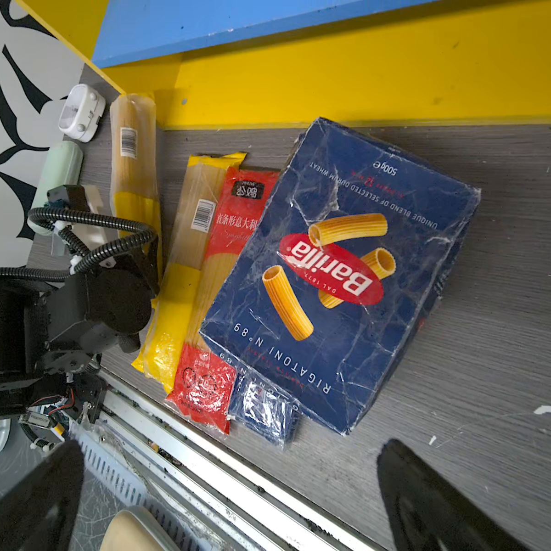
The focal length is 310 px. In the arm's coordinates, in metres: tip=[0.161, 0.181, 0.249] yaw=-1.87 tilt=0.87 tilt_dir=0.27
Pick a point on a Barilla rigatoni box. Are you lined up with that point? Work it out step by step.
Barilla rigatoni box: at (328, 295)
Where the gripper would land if lowered vertically: (349, 395)
Offset right in the image ≈ -0.009 m
Offset up in the image ≈ 0.069 m
Image right, in the arm's axes = (cos(yaw), sin(yaw)) = (cos(-1.87), sin(-1.87)) = (-0.295, -0.956)
Image up, in the arm's axes = (-sin(yaw), cos(yaw)) = (0.956, -0.295)
Move = offset right × image right + offset up × image up = -0.009 × (-0.295, -0.956) + 0.069 × (0.956, -0.295) = (0.069, -0.012) m
Target = tip + move = (0.161, 0.181) + (0.069, -0.012) = (0.230, 0.169) m
Length of the move = √(0.069² + (-0.012)²) = 0.070 m
Lined up (within 0.02 m)? 0.070 ≥ 0.02, so no
